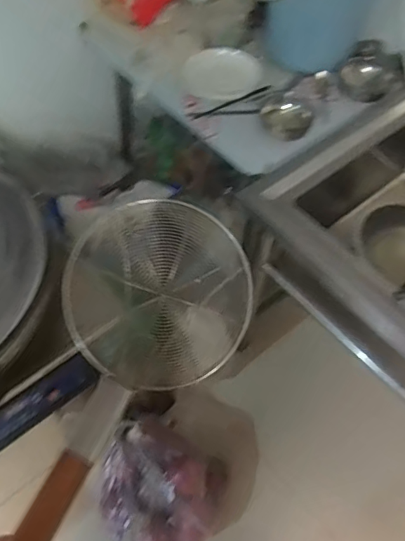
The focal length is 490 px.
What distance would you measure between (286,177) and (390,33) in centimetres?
59.0

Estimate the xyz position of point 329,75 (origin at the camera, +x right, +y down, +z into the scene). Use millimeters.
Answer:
(338, -519, 1305)

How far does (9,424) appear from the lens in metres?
1.008

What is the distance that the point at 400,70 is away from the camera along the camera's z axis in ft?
4.178

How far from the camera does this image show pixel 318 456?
4.977ft

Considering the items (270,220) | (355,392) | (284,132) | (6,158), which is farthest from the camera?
(355,392)

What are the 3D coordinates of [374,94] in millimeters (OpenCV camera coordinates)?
(424, -436, 1222)

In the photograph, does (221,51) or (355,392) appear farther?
(355,392)

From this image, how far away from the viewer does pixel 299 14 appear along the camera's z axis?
122.7 cm

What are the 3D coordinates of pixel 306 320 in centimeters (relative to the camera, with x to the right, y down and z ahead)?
(33.5, 16.0, 162.2)

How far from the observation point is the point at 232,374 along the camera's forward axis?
162.0cm

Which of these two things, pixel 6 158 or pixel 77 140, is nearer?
pixel 6 158

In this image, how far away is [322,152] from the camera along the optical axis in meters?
1.109

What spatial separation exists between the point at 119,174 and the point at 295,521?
120.6 centimetres

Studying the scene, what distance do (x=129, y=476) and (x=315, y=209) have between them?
865 millimetres

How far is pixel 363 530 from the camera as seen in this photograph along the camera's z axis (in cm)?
141.1

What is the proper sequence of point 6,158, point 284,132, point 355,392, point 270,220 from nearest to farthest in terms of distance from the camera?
point 270,220 < point 284,132 < point 6,158 < point 355,392

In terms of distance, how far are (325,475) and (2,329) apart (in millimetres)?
1068

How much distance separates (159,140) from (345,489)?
1246mm

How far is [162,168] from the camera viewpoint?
1.754m

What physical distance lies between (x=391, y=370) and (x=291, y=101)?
0.651 meters

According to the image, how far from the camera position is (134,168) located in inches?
68.99

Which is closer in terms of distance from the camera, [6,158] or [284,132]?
[284,132]
